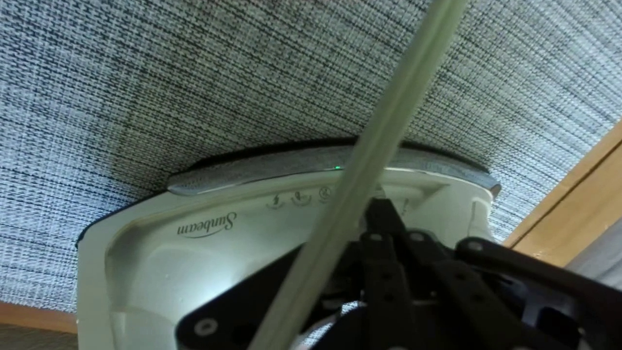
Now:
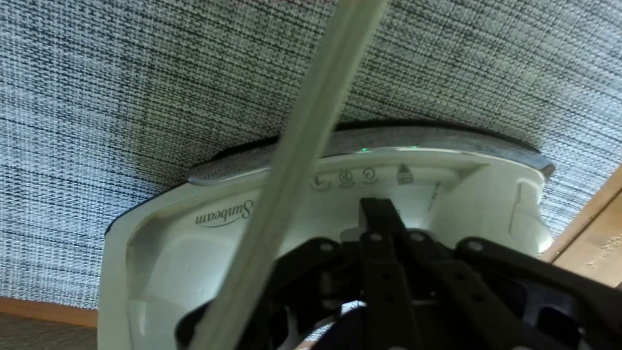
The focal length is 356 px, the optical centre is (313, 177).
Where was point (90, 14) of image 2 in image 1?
[85, 11]
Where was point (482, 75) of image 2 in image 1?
[449, 111]
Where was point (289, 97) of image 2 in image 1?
[278, 114]
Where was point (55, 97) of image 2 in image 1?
[32, 90]
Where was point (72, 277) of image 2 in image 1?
[25, 275]
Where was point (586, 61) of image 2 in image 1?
[531, 108]
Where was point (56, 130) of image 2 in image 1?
[27, 124]
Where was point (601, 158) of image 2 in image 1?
[533, 188]
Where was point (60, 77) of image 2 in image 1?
[40, 69]
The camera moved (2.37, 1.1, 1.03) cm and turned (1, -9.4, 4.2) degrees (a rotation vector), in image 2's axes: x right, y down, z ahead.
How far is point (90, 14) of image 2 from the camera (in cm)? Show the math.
Match in image 1: (85, 11)
Lens distortion: small
Without the rotation = (85, 11) rotated by (-1, 9.4, -4.2) degrees = (151, 46)
Parallax in x = 151 - 90 = 61 px
Pixels from centre = 151 - 313 = -162 px
Depth = (focal length * move right - pixels from centre * move ahead) / parallax = (356 * 2.37 - (-162) * 1.03) / 61 = (843.72 - (-166.86)) / 61 = 1010.58 / 61 = 16.6 cm
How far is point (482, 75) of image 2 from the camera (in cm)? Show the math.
Match in image 1: (449, 111)
Lens distortion: small
Without the rotation = (449, 111) rotated by (-1, 9.4, -4.2) degrees = (515, 100)
Parallax in x = 515 - 482 = 33 px
Pixels from centre = 515 - 313 = 202 px
Depth = (focal length * move right - pixels from centre * move ahead) / parallax = (356 * 2.37 - 202 * 1.03) / 33 = (843.72 - 208.06) / 33 = 635.66 / 33 = 19.3 cm
